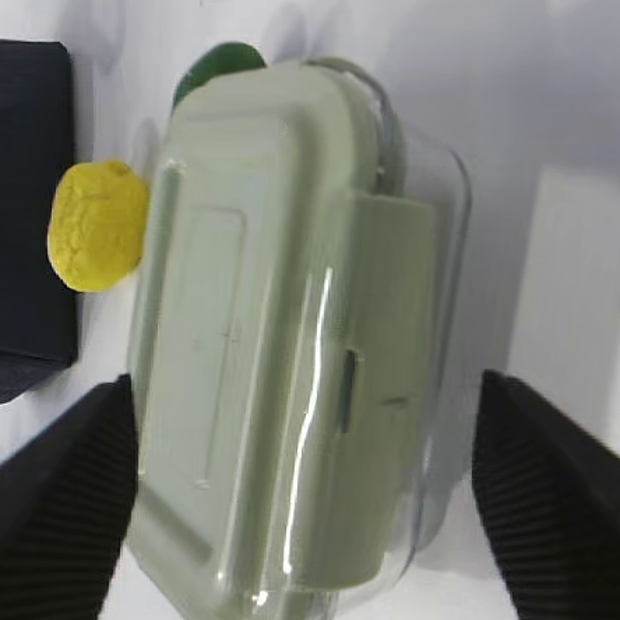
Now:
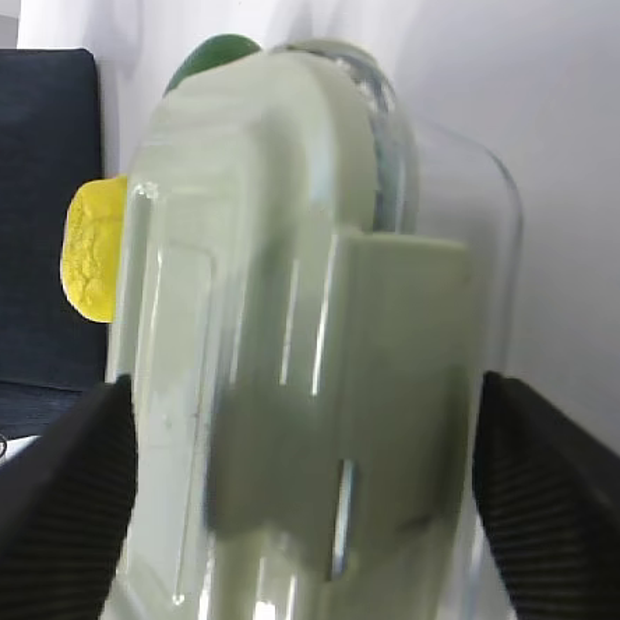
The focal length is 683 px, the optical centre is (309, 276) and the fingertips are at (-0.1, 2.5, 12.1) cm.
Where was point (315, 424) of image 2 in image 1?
[334, 326]
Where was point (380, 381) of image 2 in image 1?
[379, 298]
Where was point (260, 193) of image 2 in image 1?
[292, 168]
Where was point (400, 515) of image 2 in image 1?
[387, 394]
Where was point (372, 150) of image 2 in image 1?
[375, 139]
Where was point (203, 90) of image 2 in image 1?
[234, 89]
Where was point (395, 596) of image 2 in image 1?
[381, 456]
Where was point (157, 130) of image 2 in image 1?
[187, 119]
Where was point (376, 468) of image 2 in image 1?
[374, 359]
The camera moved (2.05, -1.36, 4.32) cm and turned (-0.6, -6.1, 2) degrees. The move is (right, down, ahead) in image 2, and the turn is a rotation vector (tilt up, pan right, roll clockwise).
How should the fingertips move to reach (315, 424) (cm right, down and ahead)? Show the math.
Match in image 1: (334, 326)
Lens distortion: small
Without the rotation = (334, 326) rotated by (0.6, 6.1, -2) degrees = (409, 317)
Disparity in y = 317 - 424 = -107 px
Pixels from centre = 317 - 276 = 41 px
Depth = (focal length × move down - pixels from centre × move ahead) / disparity = (683 × (-1.36) - 41 × 4.32) / (-107) = (-928.88 - 177.12) / (-107) = -1106 / (-107) = 10.3 cm
Right of the camera = (x - centre x) × depth / focal length = (315 - 309) × 10.3 / 683 = 0.1 cm
Down from the camera = (y - centre y) × depth / focal length = (424 - 276) × 10.3 / 683 = 2.2 cm
From the fingertips = (right, down, depth) - fingertips = (0.1, 2.2, 10.3) - (-0.1, 2.5, 12.1) = (0.2, -0.3, -1.8) cm
Between the fingers? yes
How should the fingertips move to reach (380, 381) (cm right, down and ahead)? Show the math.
Match in image 1: (379, 298)
Lens distortion: small
Without the rotation = (379, 298) rotated by (0.6, 6.1, -2) degrees = (454, 287)
Disparity in y = 287 - 381 = -94 px
Pixels from centre = 287 - 276 = 11 px
Depth = (focal length × move down - pixels from centre × move ahead) / disparity = (683 × (-1.36) - 11 × 4.32) / (-94) = (-928.88 - 47.52) / (-94) = -976.4 / (-94) = 10.4 cm
Right of the camera = (x - centre x) × depth / focal length = (380 - 309) × 10.4 / 683 = 1.1 cm
Down from the camera = (y - centre y) × depth / focal length = (381 - 276) × 10.4 / 683 = 1.6 cm
From the fingertips = (right, down, depth) - fingertips = (1.1, 1.6, 10.4) - (-0.1, 2.5, 12.1) = (1.2, -0.9, -1.7) cm
Between the fingers? maybe
